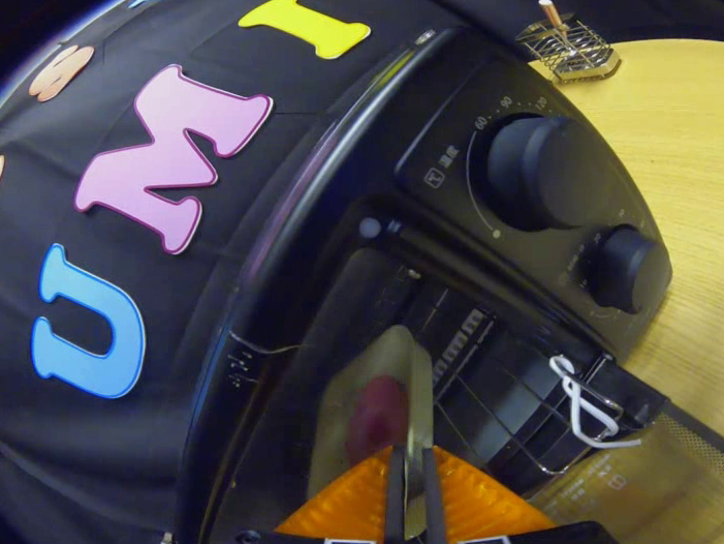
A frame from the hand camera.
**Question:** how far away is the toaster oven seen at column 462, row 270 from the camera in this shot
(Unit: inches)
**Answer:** About 3.7 in.

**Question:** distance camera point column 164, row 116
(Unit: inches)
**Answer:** Looks like 20.3 in.

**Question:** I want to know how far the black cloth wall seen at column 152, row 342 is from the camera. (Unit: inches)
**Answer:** Its depth is about 22.8 in.

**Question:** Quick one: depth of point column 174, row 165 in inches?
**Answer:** That's 21.5 in.

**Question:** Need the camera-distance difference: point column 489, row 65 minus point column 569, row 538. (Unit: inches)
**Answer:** About 1.2 in further away.

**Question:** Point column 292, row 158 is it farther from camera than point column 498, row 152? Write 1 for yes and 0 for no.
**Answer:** 1

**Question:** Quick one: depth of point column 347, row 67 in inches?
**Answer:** The camera is 23.3 in from point column 347, row 67.

